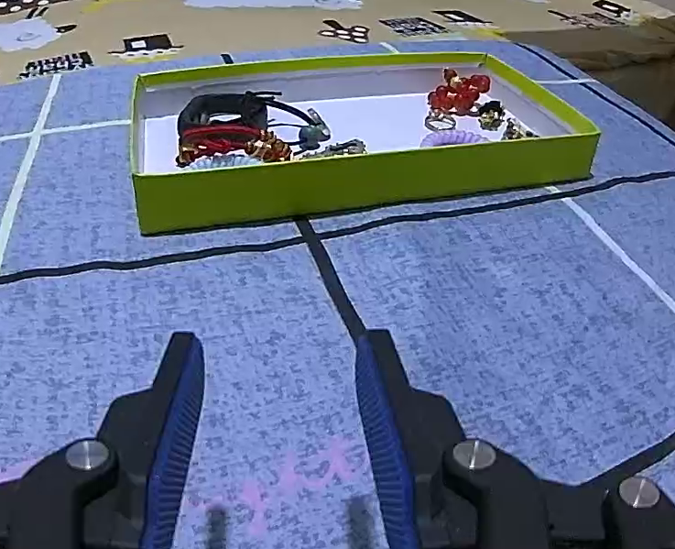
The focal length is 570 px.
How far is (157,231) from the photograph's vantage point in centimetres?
26.8

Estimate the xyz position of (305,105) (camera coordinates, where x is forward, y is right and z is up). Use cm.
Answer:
(39.9, -2.3, 12.3)

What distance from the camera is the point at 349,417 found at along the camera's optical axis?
19.0 centimetres

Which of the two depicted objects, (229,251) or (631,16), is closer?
(229,251)

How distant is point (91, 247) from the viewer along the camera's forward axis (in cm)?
25.6

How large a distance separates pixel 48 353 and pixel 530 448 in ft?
0.606

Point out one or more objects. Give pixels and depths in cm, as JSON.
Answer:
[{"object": "shallow lime-green tray", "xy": [359, 188], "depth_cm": 28.7}]

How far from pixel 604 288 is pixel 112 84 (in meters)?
0.394

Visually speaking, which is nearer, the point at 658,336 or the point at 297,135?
the point at 658,336

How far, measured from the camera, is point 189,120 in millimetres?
331

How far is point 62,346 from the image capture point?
8.09 inches

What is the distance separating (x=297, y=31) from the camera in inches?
30.98

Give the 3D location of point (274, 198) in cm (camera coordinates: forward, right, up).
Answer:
(27.5, -3.1, 3.7)

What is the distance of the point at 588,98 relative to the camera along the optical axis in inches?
17.55

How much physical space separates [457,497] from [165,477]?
44 mm

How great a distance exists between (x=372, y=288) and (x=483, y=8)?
3.043 feet

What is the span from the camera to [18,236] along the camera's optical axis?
0.259 metres

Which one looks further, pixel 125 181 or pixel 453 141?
pixel 453 141
